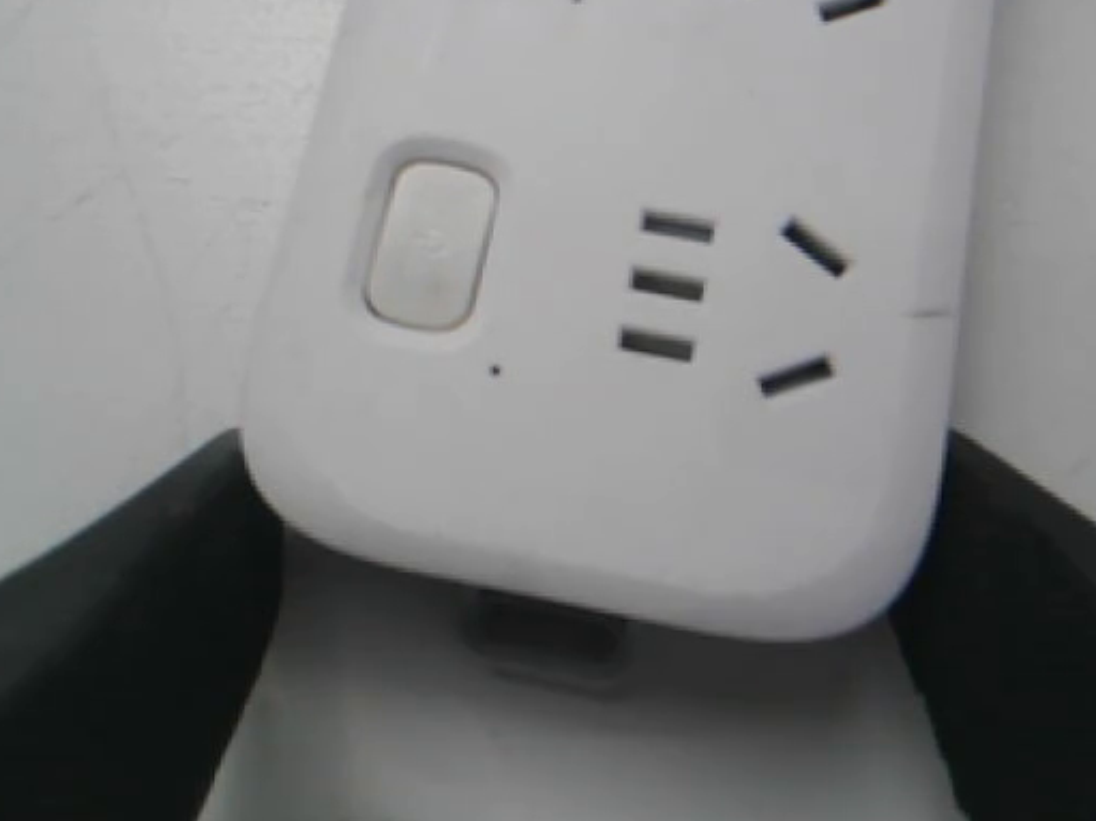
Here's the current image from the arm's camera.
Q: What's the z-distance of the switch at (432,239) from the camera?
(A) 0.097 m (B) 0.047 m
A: A
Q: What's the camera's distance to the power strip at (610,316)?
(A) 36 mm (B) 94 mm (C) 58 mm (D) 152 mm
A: B
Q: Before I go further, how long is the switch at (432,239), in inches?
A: 0.6 in
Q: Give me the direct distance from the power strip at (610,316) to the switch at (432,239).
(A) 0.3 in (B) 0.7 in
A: B
